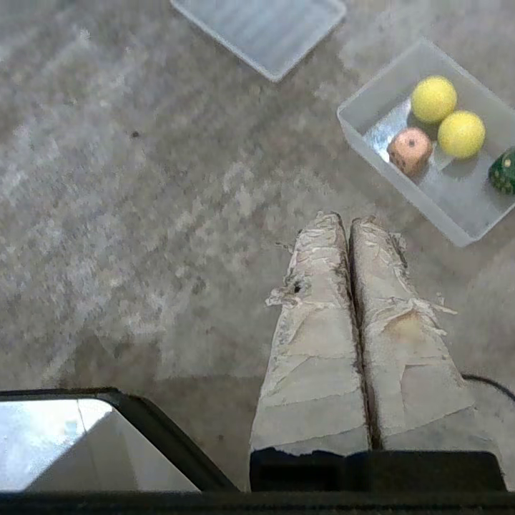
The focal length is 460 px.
To swap the places of the pinkish-beige die @ [409, 151] and the dark green die @ [512, 169], which way in the image must the dark green die @ [512, 169] move, right or left?
(a) right
(b) left
Answer:
b
Suppose this picture is shown in an ordinary, unmirrored preview. Does the dark green die @ [512, 169] appear on the left or right side of the pinkish-beige die @ [409, 151]?
(a) right
(b) left
Answer:
a
